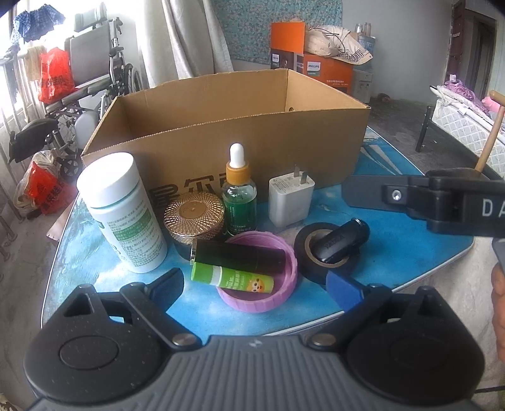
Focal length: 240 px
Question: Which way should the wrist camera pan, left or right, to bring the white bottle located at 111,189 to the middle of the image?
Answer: Left.

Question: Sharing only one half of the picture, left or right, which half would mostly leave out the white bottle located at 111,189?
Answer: Right.

